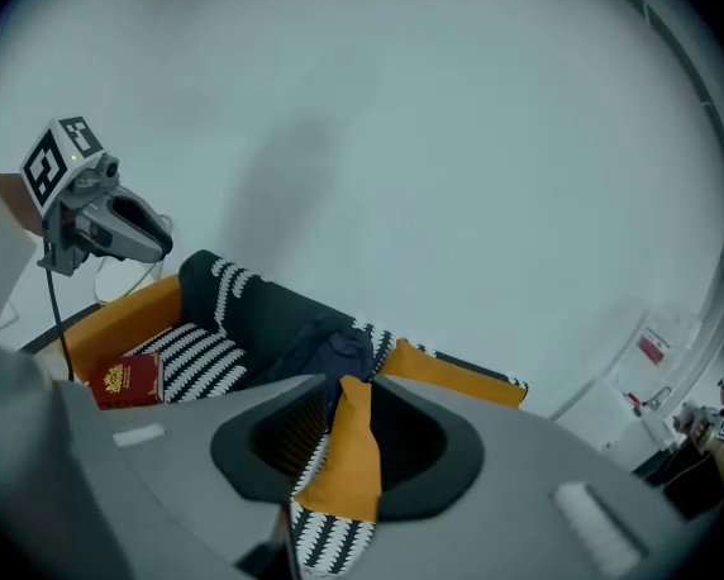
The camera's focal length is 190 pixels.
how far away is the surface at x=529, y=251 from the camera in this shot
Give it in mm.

It's roughly 512 mm from the lens.

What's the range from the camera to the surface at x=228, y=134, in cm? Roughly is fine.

Maybe 50 cm.

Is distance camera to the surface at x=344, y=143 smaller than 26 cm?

No.

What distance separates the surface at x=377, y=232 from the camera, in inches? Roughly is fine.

The camera is 23 in from the surface at x=377, y=232.

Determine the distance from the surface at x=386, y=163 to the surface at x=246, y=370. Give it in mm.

1032 mm

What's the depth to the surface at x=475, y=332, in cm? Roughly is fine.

Somewhere near 67 cm.

